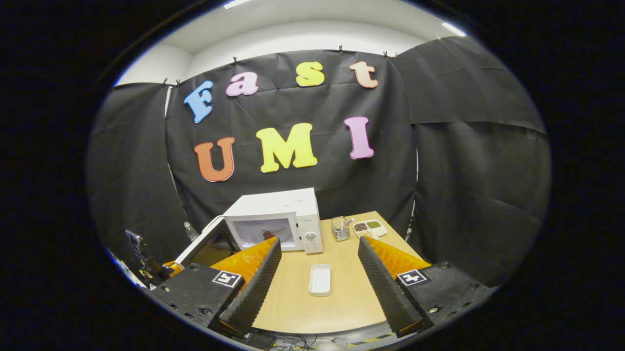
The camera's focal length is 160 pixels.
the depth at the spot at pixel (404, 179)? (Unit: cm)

101.6 centimeters

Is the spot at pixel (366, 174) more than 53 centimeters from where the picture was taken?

yes

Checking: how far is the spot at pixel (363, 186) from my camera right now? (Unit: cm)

102.4 centimeters

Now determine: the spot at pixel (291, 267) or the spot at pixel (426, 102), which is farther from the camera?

the spot at pixel (426, 102)

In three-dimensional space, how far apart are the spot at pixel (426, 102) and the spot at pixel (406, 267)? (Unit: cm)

112.5 centimeters

